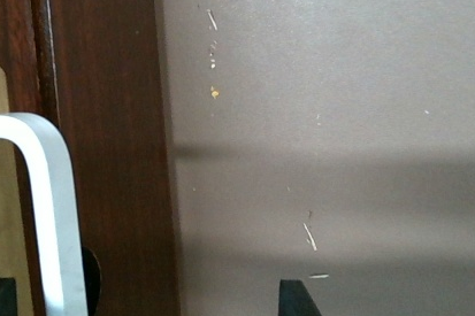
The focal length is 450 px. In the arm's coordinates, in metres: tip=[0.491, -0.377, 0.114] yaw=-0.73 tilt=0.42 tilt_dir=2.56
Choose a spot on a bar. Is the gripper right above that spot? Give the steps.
Bar: pixel (61, 255)
Spot straight below the gripper: (240, 193)
Offset right in the image ≈ -0.013 m
Offset up in the image ≈ 0.026 m (measured parallel to the ground, though from here the point appears below the landing spot)
Image right, in the arm's axes = (cos(yaw), sin(yaw)) = (cos(-0.73), sin(-0.73)) = (0.745, -0.667)
Image up, in the arm's axes = (-sin(yaw), cos(yaw)) = (0.667, 0.745)
Move = offset right × image right + offset up × image up = -0.013 × (0.745, -0.667) + 0.026 × (0.667, 0.745) = (0.008, 0.028) m
Goal = tip + move = (0.491, -0.377) + (0.008, 0.028) = (0.499, -0.349) m
Length of the move = √(0.008² + 0.028²) = 0.029 m
Lined up (within 0.02 m)? 0.029 ≥ 0.02, so no
